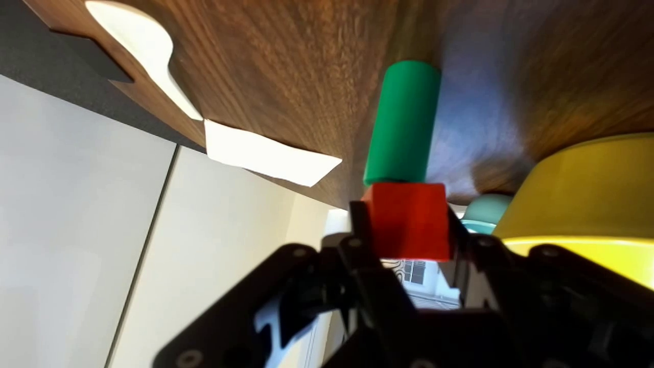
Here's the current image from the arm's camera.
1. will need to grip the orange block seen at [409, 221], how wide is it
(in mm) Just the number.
30
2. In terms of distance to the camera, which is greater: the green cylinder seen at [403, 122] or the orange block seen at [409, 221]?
green cylinder
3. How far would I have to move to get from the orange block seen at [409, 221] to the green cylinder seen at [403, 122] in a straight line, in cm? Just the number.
5.3
